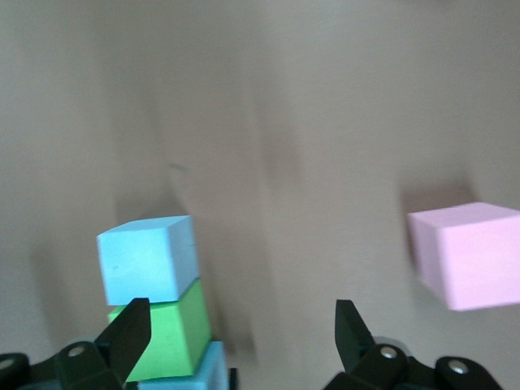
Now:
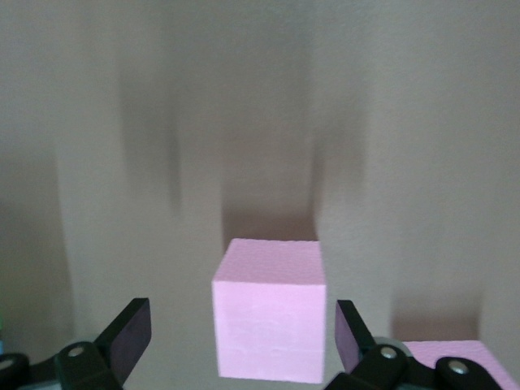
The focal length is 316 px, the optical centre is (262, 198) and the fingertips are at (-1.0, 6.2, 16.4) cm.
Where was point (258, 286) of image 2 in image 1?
[475, 225]
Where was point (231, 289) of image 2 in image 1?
[455, 232]
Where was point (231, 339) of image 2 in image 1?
[461, 274]
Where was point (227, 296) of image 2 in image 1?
[452, 239]
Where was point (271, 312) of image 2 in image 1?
[489, 244]
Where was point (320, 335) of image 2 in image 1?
out of view
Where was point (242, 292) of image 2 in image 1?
[463, 232]
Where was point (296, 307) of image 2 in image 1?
[507, 236]
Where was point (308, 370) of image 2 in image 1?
out of view
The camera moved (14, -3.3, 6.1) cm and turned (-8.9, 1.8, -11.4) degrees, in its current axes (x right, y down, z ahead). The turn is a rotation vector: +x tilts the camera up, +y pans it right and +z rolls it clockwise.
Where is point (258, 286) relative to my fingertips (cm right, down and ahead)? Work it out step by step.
Same point in image 1: (475, 225)
Lens distortion: small
Corrected for the turn = (475, 225) rotated by (8.9, -1.8, 11.4) degrees = (454, 215)
Disparity in x = 454 − 258 = 196 px
Pixels from centre = 454 − 262 = 192 px
Depth = (focal length × move right − pixels from centre × move ahead) ÷ disparity = (316 × 14 − 192 × 6.1) ÷ 196 = (4424 − 1171.2) ÷ 196 = 3252.8 ÷ 196 = 16.6 cm
Right of the camera = (x − centre x) × depth ÷ focal length = (258 − 262) × 16.6 ÷ 316 = -0.2 cm
Down from the camera = (y − centre y) × depth ÷ focal length = (286 − 198) × 16.6 ÷ 316 = 4.6 cm
From the fingertips = (right, down, depth) − fingertips = (-0.2, 4.6, 16.6) − (-1.0, 6.2, 16.4) = (0.8, -1.6, 0.2) cm
Between the fingers? maybe
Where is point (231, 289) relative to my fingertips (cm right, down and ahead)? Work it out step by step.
Same point in image 1: (455, 232)
Lens distortion: small
Corrected for the turn = (455, 232) rotated by (8.9, -1.8, 11.4) degrees = (434, 218)
Disparity in x = 434 − 231 = 203 px
Pixels from centre = 434 − 262 = 172 px
Depth = (focal length × move right − pixels from centre × move ahead) ÷ disparity = (316 × 14 − 172 × 6.1) ÷ 203 = (4424 − 1049.2) ÷ 203 = 3374.8 ÷ 203 = 16.6 cm
Right of the camera = (x − centre x) × depth ÷ focal length = (231 − 262) × 16.6 ÷ 316 = -1.6 cm
Down from the camera = (y − centre y) × depth ÷ focal length = (289 − 198) × 16.6 ÷ 316 = 4.8 cm
From the fingertips = (right, down, depth) − fingertips = (-1.6, 4.8, 16.6) − (-1.0, 6.2, 16.4) = (-0.6, -1.4, 0.2) cm
Between the fingers? maybe
